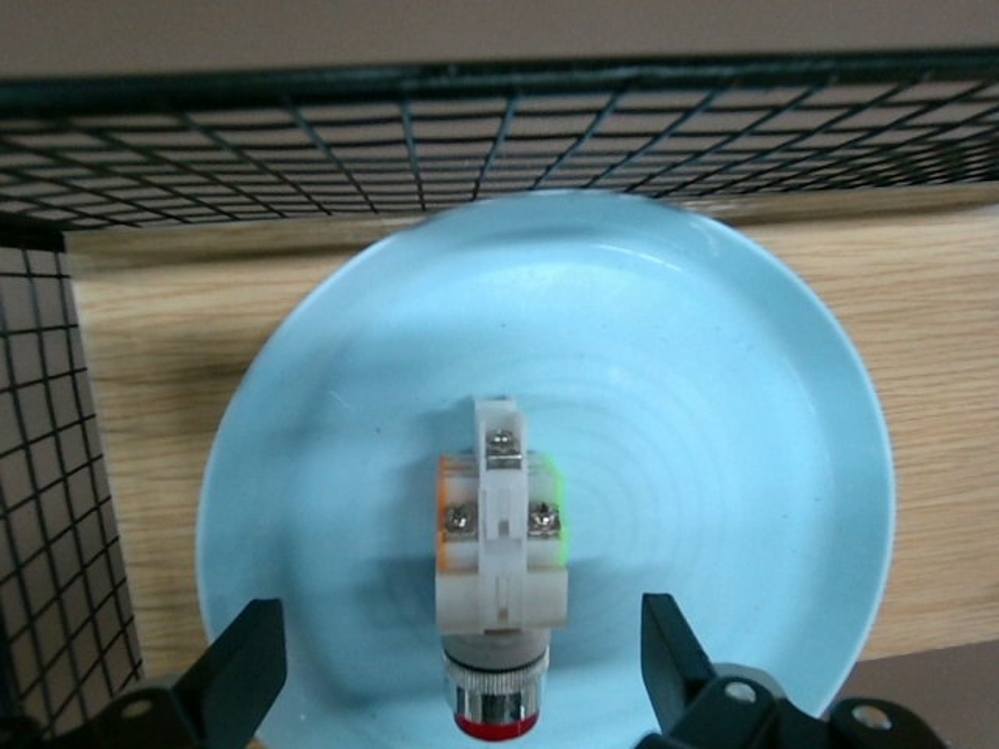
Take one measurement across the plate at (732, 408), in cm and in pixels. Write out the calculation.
Real size ~ 18.0 cm
Edge pixels: (206, 469), (893, 469)
Size in the image = 893 - 206 = 687 px
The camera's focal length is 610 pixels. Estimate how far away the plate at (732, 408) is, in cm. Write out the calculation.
Depth = focal length * real size / size in the image = 610 * 18.0 / 687 = 16.0 cm
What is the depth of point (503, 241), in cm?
15.3
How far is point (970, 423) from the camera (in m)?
0.191
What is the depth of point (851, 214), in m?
0.173
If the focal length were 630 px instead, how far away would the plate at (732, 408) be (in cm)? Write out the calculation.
Depth = focal length * real size / size in the image = 630 * 18.0 / 687 = 16.5 cm
